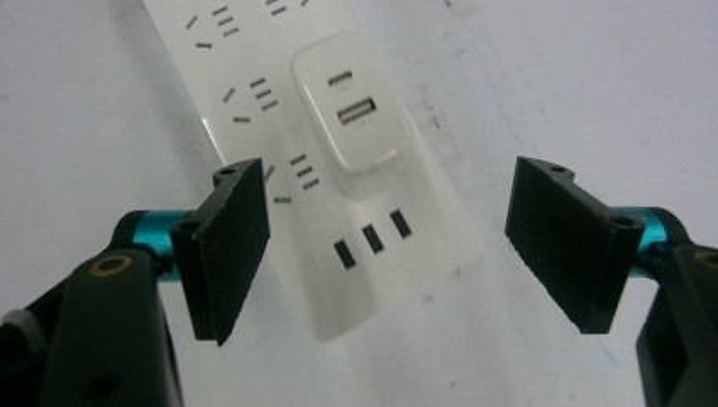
Give me the range from the camera to the white charger block at pixel (351,111). Measure in centimeters. No need to be exact. Answer in JSON.
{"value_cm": 17}

Along the viewing direction, how far away is the strip at pixel (280,170), in centimeters? No need to be exact. Answer in JSON.
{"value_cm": 16}

how much further is the spot at (534,41) than the spot at (266,153) from the cam
Measure in centimeters. No need to be exact. Answer in JSON.
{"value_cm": 5}

Is the distance from the camera to the spot at (569,29) smaller than the distance from the camera to the spot at (373,109)? Answer in JSON.
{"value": false}

Distance of the spot at (283,117) from the lens, in centimeters? No need to be exact. Answer in JSON.
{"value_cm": 17}

the depth at the spot at (200,36), in centimeters? No need to be exact. Answer in JSON.
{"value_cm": 17}

Distance of the spot at (190,183) from the lens, in centimeters? No need to be exact. Answer in JSON.
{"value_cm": 19}

